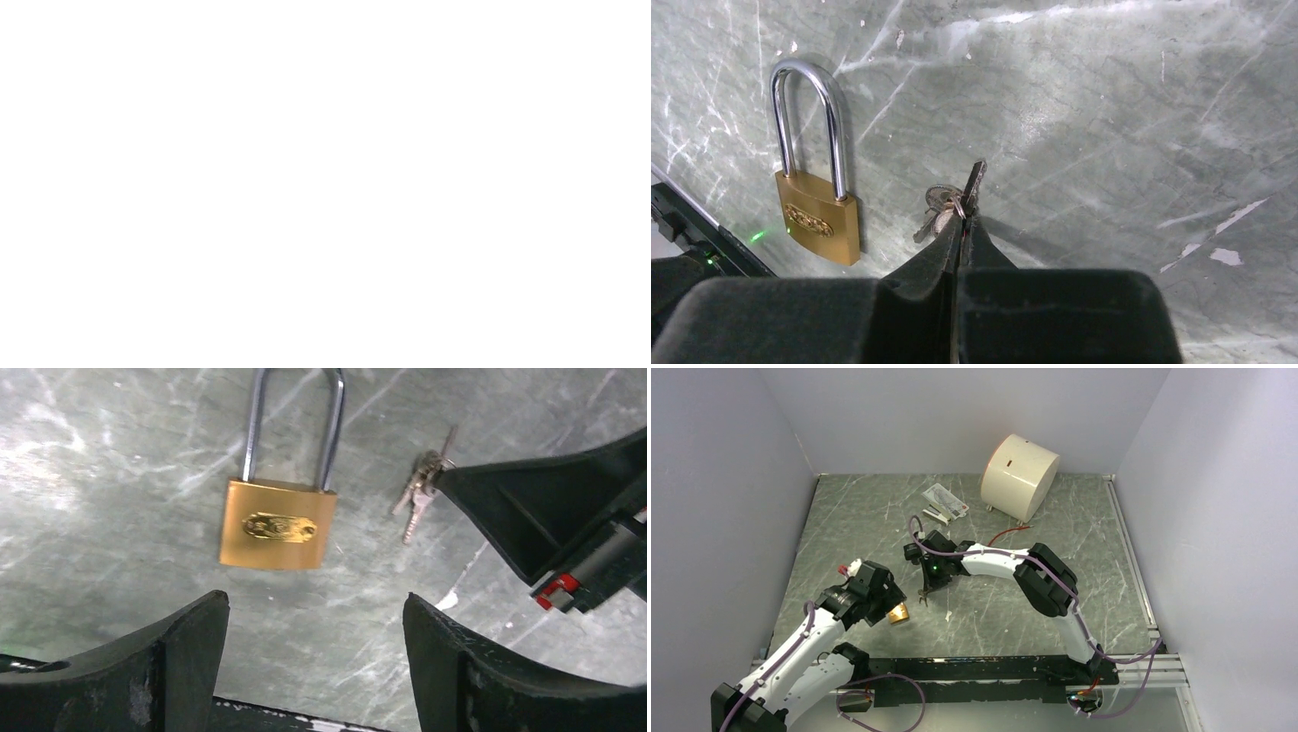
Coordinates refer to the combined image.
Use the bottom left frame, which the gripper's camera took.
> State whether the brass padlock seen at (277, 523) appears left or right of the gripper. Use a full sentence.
The brass padlock seen at (277, 523) is positioned to the gripper's left.
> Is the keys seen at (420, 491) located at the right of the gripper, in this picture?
Yes.
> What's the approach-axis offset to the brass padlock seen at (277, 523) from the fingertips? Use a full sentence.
The along-axis distance from the fingertips to the brass padlock seen at (277, 523) works out to 5 cm.
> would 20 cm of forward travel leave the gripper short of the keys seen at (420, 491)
No.
